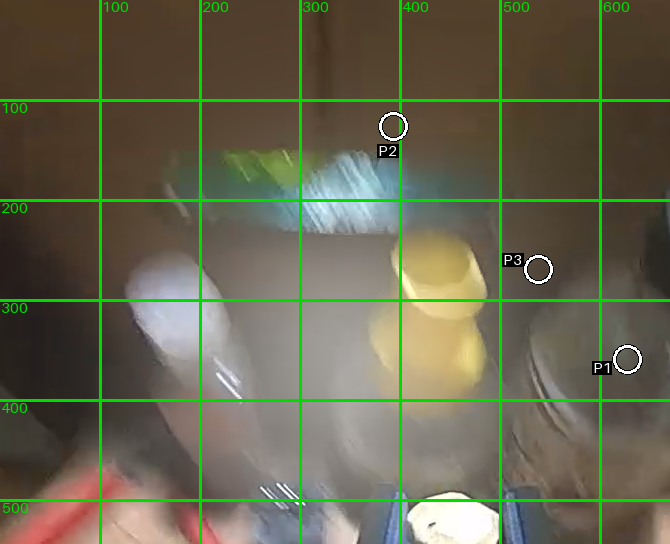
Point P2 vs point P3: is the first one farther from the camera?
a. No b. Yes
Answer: a
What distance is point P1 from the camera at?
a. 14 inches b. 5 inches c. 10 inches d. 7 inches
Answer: b
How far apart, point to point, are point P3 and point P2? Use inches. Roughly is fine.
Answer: 2 inches
